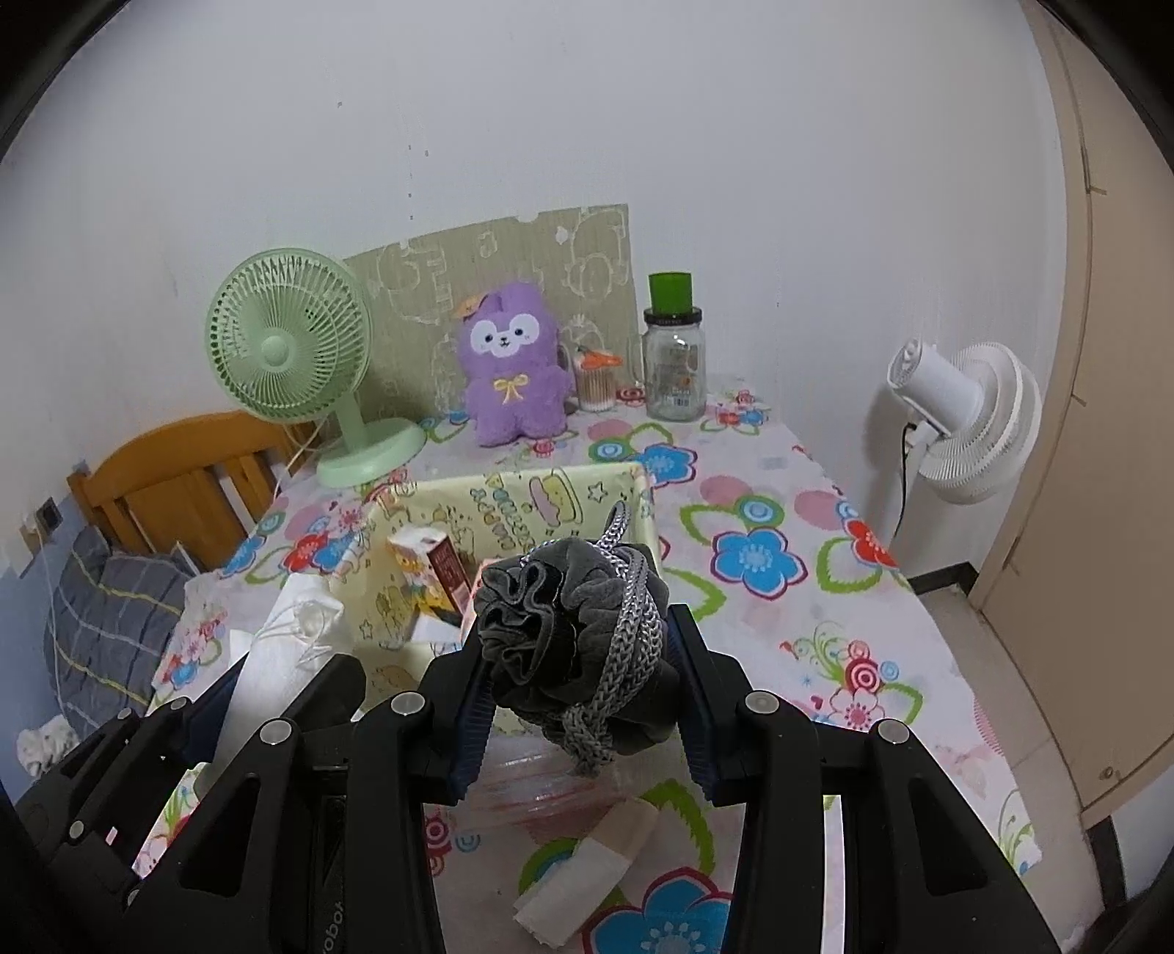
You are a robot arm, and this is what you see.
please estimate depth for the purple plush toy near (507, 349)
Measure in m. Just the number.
0.540
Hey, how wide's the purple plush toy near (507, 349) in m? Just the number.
0.123
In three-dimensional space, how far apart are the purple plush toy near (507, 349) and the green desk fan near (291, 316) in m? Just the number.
0.269
